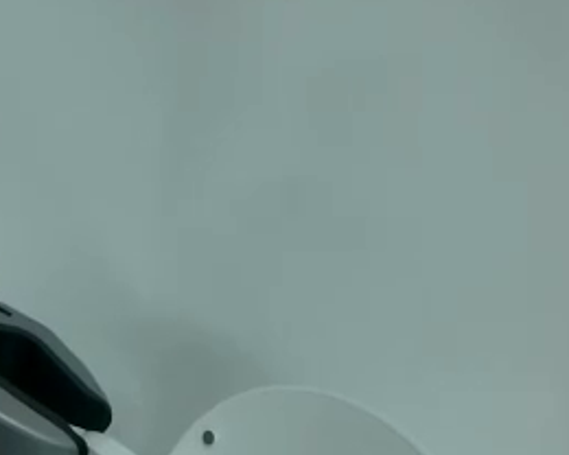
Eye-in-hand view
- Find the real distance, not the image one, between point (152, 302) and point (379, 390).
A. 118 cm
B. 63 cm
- B
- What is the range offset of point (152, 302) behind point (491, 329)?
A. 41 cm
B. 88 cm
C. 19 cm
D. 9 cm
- A
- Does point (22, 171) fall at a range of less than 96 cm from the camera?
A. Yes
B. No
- A
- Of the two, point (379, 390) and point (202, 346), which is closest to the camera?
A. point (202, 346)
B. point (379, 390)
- B
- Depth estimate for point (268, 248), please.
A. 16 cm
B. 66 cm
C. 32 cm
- B
